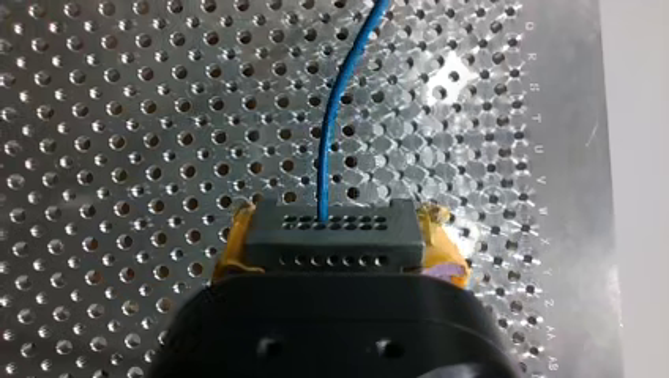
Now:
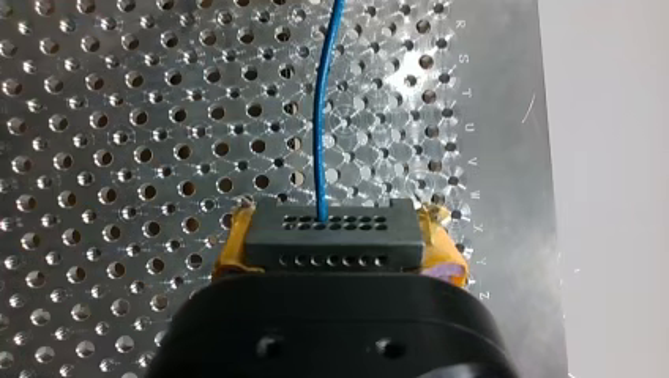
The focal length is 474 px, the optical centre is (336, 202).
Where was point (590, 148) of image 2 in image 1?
[648, 170]
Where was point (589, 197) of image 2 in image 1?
[645, 215]
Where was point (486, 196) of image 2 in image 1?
[554, 212]
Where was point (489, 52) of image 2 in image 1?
[558, 83]
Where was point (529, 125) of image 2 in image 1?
[593, 148]
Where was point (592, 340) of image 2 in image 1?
[646, 348]
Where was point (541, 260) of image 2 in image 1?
[602, 272]
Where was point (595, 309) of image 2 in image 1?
[649, 319]
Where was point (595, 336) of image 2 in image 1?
[649, 343]
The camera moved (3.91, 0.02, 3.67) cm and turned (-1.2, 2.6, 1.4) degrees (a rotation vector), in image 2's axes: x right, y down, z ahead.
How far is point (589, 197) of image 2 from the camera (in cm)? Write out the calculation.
In image 1: (645, 215)
Lens distortion: small
With the camera's turn undone = (645, 215) rotated by (1.2, -2.6, -1.4) degrees = (615, 198)
Parallax in x = 615 - 589 = 26 px
Pixels from centre = 615 - 336 = 279 px
Depth = (focal length * move right - pixels from centre * move ahead) / parallax = (474 * 3.91 - 279 * 3.67) / 26 = (1853.34 - 1023.93) / 26 = 829.41 / 26 = 31.9 cm
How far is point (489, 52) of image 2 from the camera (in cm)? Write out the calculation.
In image 1: (558, 83)
Lens distortion: small
With the camera's turn undone = (558, 83) rotated by (1.2, -2.6, -1.4) degrees = (530, 70)
Parallax in x = 530 - 489 = 41 px
Pixels from centre = 530 - 336 = 194 px
Depth = (focal length * move right - pixels from centre * move ahead) / parallax = (474 * 3.91 - 194 * 3.67) / 41 = (1853.34 - 711.98) / 41 = 1141.36 / 41 = 27.8 cm
